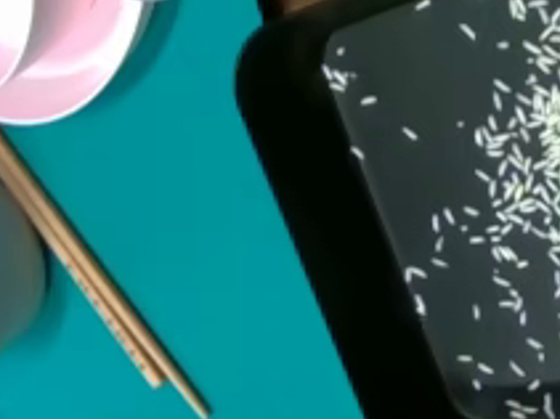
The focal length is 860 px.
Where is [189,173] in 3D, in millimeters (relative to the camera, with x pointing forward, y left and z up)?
(377, 37, 16)

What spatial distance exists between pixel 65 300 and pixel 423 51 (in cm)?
24.8

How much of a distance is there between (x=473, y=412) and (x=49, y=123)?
9.12 inches

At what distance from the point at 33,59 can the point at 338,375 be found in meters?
0.180

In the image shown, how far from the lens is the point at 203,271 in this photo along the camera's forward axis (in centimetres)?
39.5

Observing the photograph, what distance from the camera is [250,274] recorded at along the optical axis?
37.8cm

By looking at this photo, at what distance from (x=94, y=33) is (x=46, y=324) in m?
0.177

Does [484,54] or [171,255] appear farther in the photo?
[171,255]

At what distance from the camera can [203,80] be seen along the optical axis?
35.4 centimetres

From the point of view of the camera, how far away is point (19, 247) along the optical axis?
437 millimetres

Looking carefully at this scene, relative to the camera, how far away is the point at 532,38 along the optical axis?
267 millimetres

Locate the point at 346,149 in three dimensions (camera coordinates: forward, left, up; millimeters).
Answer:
(323, -26, 23)

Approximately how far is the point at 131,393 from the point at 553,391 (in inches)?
8.92

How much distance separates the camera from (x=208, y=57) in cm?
34.8

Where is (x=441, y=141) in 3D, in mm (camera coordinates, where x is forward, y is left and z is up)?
(300, -58, 24)

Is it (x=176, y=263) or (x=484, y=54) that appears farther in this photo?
(x=176, y=263)

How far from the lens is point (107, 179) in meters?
0.407

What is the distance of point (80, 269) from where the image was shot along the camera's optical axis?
43.0 cm

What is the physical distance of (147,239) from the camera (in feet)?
1.337
